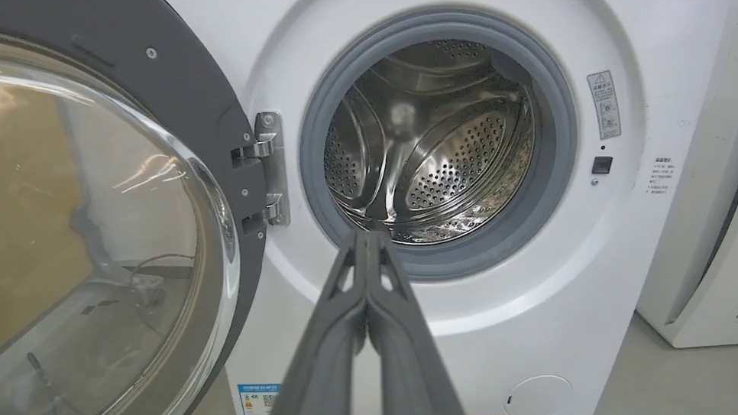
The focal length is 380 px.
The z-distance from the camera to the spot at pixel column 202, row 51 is 327 millimetres.
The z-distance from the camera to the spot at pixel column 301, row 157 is 452 millimetres.
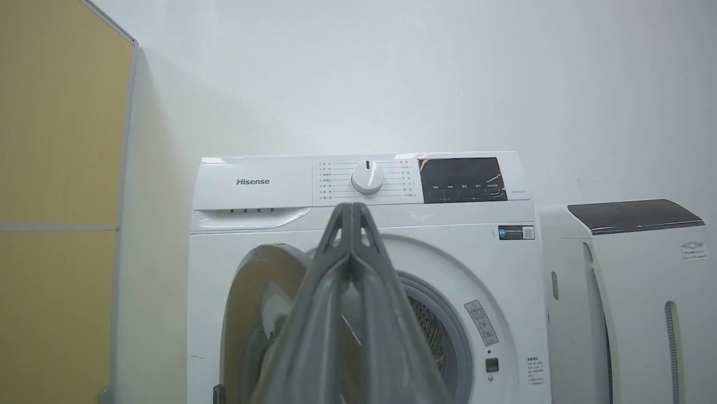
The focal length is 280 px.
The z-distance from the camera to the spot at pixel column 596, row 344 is 657 millimetres.
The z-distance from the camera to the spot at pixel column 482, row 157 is 510 millimetres.
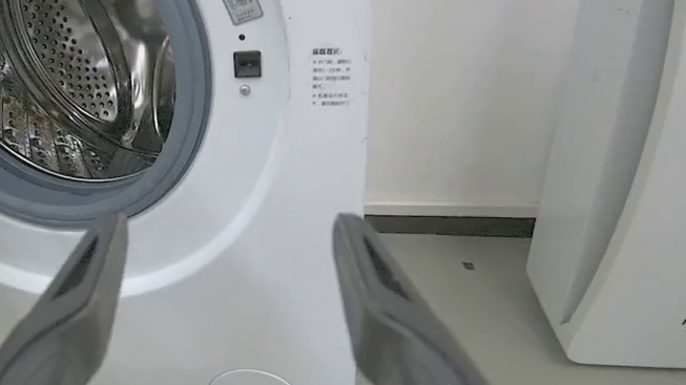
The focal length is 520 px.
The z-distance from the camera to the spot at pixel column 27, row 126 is 732 millimetres.
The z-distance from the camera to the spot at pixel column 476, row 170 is 1017 millimetres.
